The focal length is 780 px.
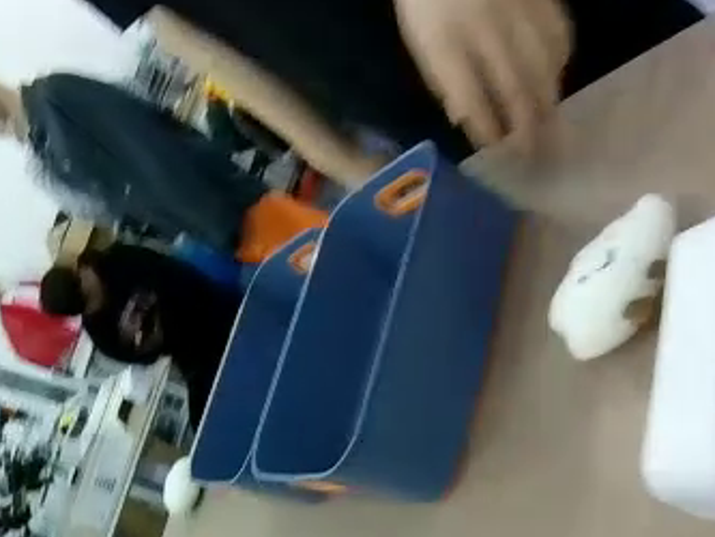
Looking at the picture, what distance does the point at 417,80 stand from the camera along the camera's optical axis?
2.613ft

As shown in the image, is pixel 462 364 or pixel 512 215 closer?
pixel 462 364

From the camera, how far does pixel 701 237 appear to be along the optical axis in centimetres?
34.8

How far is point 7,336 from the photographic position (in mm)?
4420

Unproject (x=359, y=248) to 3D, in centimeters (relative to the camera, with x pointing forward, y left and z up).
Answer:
(77.4, -0.3, 2.0)

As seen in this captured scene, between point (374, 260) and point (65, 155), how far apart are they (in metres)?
1.635

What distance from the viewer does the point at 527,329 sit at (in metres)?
0.565

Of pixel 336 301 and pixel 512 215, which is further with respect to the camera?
pixel 336 301

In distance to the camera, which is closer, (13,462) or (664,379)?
(664,379)

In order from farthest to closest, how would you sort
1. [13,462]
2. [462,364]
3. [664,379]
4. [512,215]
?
[13,462] > [512,215] > [462,364] > [664,379]

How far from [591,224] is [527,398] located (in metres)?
0.132

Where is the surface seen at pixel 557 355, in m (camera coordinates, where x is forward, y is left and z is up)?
(0.522, -0.138, -0.056)

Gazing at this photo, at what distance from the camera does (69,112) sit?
2.086 meters

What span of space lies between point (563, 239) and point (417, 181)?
15.9 centimetres

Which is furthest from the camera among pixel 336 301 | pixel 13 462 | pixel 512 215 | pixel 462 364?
pixel 13 462

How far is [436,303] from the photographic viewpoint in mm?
568

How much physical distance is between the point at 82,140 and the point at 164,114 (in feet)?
0.863

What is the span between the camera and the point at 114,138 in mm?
2141

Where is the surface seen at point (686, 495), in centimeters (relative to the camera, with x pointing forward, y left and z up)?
(30.5, -14.3, -9.1)

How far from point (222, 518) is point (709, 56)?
797 mm

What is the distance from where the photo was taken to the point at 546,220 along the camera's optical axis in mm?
603

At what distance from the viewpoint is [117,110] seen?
2.146m

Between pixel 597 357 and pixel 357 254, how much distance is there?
0.333m
